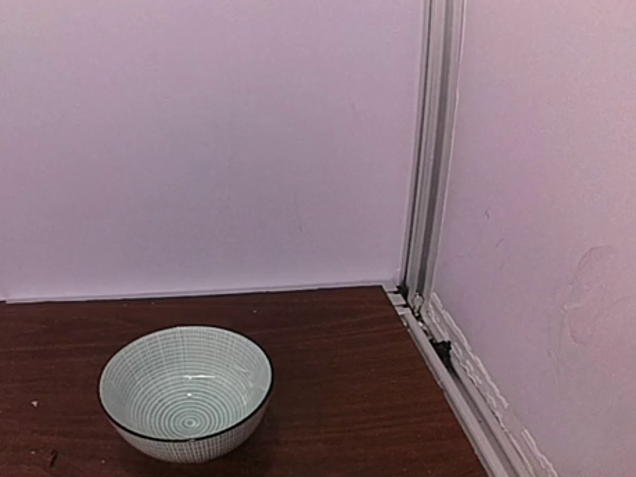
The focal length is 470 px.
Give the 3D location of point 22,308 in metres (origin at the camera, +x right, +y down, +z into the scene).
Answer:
(-0.318, 0.071, 0.433)

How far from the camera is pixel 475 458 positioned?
0.290 m

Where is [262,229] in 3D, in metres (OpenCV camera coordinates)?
(-0.058, -0.010, 0.493)

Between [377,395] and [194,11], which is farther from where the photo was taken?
[194,11]

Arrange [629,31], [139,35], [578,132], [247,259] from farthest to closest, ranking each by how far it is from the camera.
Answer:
[247,259] > [139,35] > [578,132] > [629,31]

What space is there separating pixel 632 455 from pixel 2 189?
0.596 m

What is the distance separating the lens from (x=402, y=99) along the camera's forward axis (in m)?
0.464

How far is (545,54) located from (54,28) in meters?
0.430

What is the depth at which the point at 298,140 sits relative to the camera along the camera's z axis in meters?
0.463

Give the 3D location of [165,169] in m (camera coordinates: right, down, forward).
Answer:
(-0.151, -0.069, 0.449)

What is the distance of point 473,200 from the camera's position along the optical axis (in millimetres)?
428

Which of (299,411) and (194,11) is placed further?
(194,11)

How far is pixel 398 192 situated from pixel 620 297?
0.286 metres

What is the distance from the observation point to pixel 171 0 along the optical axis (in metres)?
0.389

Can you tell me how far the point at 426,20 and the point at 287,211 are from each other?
24.4cm

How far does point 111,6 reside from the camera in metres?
0.379

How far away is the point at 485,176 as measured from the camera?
0.406 meters

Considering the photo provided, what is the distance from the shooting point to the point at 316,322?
44.4 cm

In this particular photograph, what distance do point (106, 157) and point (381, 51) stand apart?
0.293 m

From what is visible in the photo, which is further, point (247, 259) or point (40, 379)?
point (247, 259)

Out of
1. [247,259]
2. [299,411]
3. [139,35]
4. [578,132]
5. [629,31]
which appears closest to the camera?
[629,31]

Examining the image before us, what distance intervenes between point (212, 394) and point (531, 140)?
0.989 ft

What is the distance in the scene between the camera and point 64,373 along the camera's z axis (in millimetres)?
348
